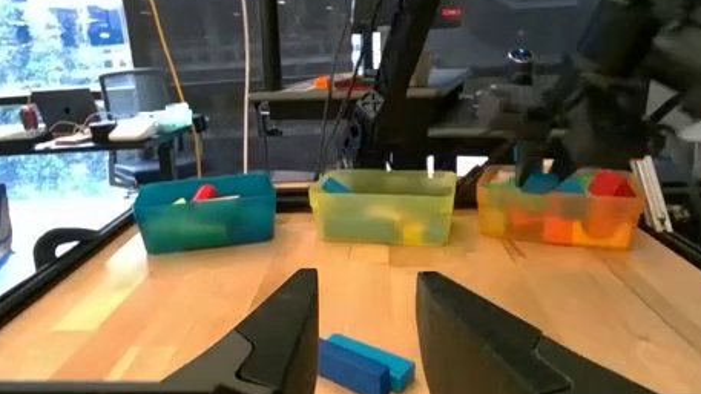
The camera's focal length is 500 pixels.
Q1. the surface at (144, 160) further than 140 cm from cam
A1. Yes.

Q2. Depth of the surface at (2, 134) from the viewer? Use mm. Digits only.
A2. 2212

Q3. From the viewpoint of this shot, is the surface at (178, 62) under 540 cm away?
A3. Yes.

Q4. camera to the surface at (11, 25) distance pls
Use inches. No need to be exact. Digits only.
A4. 121

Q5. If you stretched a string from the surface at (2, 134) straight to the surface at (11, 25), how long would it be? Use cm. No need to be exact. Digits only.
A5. 131

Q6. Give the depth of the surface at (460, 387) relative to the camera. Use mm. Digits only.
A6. 81

